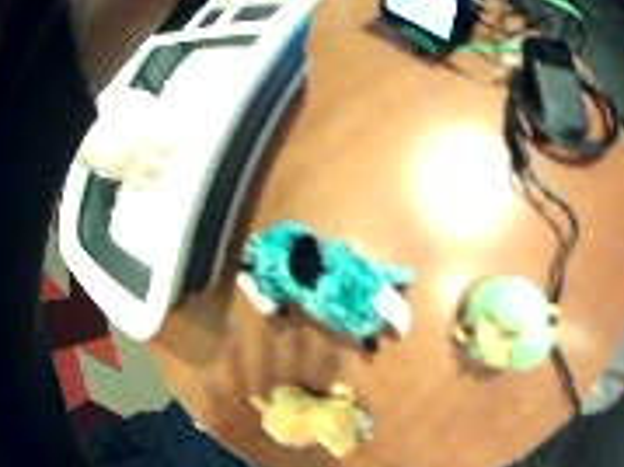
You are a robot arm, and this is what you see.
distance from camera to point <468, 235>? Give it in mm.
I'd say 241 millimetres.
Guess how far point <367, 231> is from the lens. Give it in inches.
Looks like 10.7 inches.
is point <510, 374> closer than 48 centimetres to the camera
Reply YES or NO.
YES
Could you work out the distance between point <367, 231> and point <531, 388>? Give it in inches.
It's about 9.1 inches.
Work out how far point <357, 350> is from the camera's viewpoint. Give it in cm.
I'd say 25.9 centimetres.
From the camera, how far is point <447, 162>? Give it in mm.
Approximately 258 millimetres.
